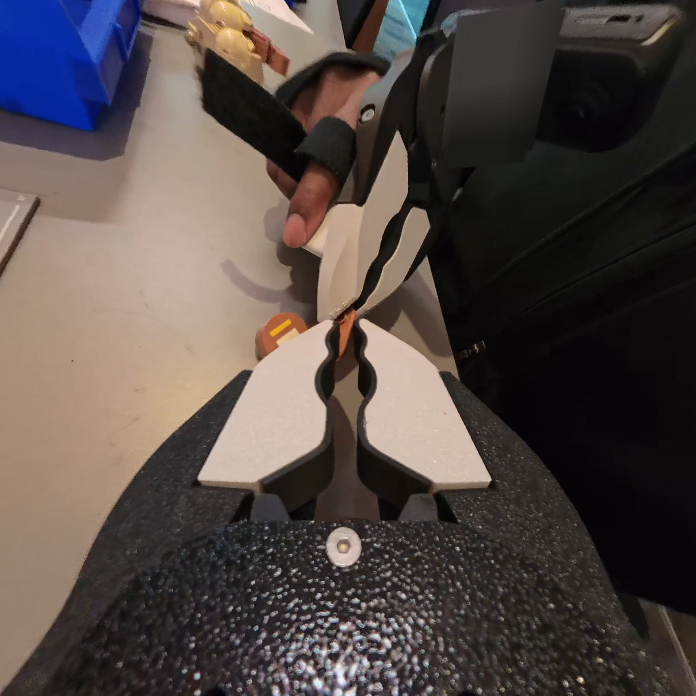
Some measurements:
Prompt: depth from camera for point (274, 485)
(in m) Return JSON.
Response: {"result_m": 0.064}

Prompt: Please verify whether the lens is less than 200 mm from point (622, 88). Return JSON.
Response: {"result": true}

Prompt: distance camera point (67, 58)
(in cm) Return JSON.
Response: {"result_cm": 17.9}

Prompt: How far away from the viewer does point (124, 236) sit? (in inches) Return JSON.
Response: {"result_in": 7.7}

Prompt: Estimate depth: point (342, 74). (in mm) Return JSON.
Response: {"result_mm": 162}

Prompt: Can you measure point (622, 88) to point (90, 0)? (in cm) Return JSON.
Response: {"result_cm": 45.2}

